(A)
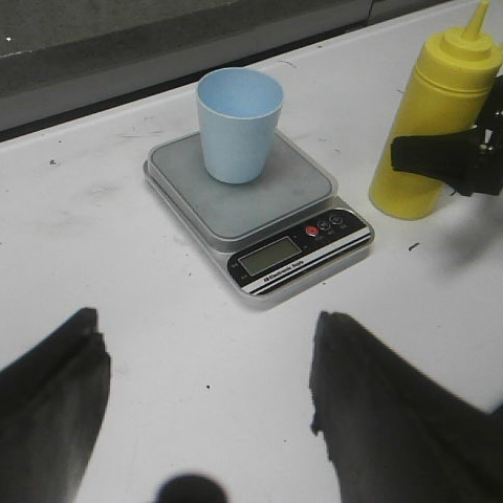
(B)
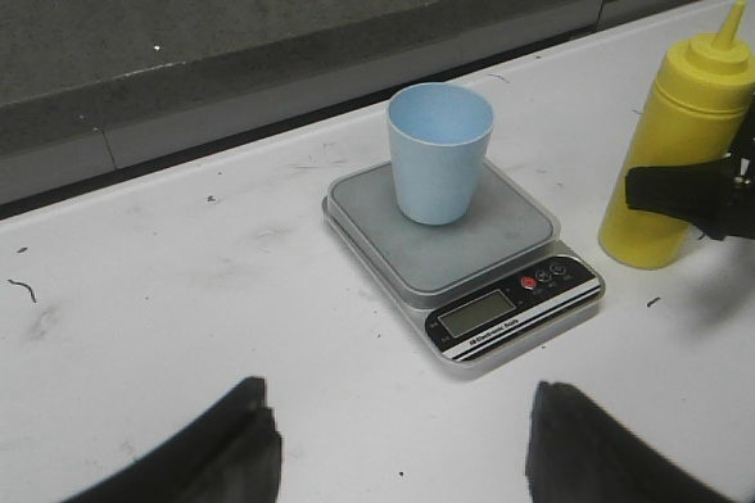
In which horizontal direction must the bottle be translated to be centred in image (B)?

left

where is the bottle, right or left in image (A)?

right

